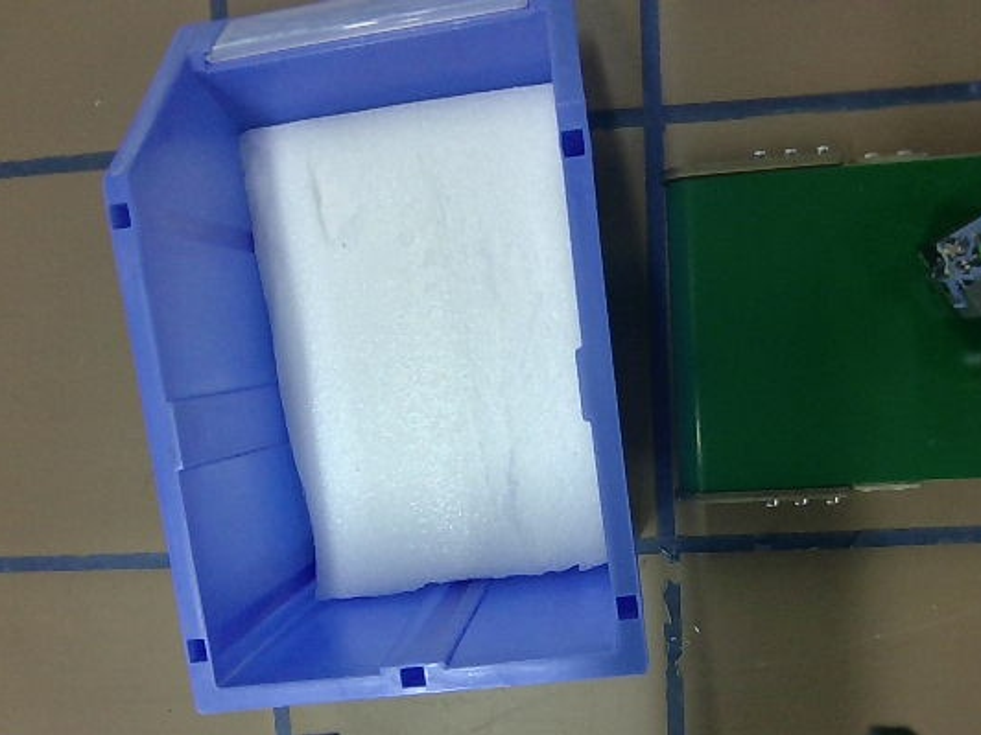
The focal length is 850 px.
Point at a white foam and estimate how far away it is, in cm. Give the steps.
Pixel: (412, 234)
Edge pixels: (395, 106), (458, 579)
Span in pixels = √((458 - 395)² + (579 - 106)²) = 477 px
Real span ≈ 25.4 cm
Distance from the camera = focal length × real span / span in pixels = 850 × 25.4 / 477 = 45.3 cm
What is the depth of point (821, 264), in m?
0.40
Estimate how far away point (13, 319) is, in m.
0.51
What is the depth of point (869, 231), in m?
0.39
